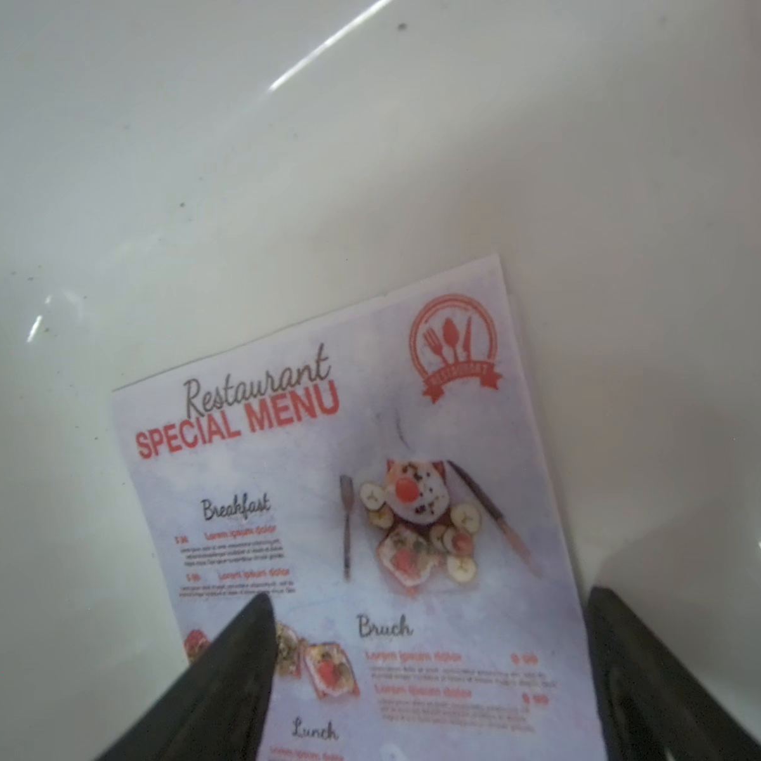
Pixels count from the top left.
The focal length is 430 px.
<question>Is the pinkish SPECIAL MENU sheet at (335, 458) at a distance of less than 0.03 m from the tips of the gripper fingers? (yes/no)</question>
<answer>no</answer>
